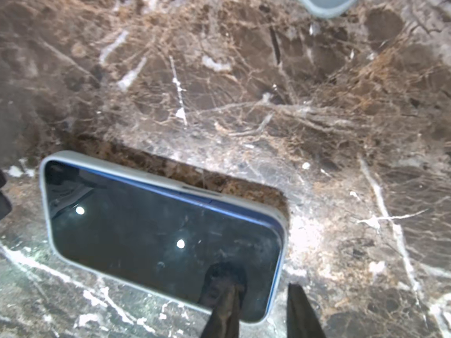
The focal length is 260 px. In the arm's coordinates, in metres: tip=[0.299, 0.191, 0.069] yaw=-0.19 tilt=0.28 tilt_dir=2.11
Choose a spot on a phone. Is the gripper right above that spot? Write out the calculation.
Phone: pixel (181, 239)
Spot straight below the gripper: (276, 230)
Offset right in the image: about -0.056 m
Offset up in the image: about -0.013 m
Image right, in the arm's axes = (cos(yaw), sin(yaw)) = (cos(-0.19), sin(-0.19)) = (0.982, -0.189)
Image up, in the arm's axes = (-sin(yaw), cos(yaw)) = (0.189, 0.982)
Move = offset right * image right + offset up * image up = -0.056 * (0.982, -0.189) + (-0.013) * (0.189, 0.982) = (-0.057, -0.002) m
Target = tip + move = (0.299, 0.191) + (-0.057, -0.002) = (0.242, 0.189) m
Distance to move = sqrt((-0.057)^2 + (-0.002)^2) = 0.057 m
Lined up (within 0.02 m)? 0.057 >= 0.02, so no
